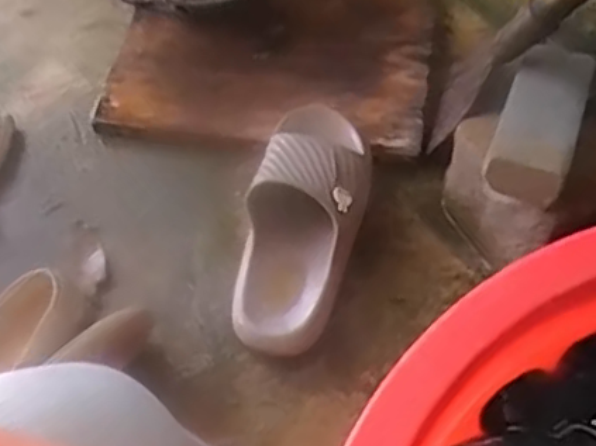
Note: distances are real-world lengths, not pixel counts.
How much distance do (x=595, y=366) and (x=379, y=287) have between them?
0.23m

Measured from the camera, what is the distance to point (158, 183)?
0.85 meters

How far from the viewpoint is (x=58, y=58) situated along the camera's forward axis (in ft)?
3.09

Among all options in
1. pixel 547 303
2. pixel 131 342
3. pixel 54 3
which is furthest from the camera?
pixel 54 3

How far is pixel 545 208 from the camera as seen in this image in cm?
70.7

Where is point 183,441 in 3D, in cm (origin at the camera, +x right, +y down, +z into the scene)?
(-5.1, 9.7, 35.8)

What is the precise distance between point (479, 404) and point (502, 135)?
235mm

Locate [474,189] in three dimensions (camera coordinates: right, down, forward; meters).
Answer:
(0.168, -0.032, 0.778)

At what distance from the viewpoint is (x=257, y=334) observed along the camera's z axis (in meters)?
0.75

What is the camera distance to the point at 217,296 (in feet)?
2.56

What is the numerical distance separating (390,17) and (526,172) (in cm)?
35.6

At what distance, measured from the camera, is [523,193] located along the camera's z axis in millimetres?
701

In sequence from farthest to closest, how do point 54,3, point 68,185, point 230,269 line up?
point 54,3, point 68,185, point 230,269

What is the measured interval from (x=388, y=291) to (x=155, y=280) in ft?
0.75

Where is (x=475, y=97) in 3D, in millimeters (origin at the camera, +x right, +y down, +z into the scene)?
(179, -127, 819)

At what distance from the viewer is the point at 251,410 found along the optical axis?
71.8 centimetres

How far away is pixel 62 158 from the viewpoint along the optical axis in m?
0.88

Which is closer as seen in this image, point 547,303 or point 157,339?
point 547,303

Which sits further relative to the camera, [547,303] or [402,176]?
[402,176]

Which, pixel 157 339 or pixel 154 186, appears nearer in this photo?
pixel 157 339

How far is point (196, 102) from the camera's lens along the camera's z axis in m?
0.89

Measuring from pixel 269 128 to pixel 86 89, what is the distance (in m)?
0.22

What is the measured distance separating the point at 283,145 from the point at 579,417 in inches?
14.18
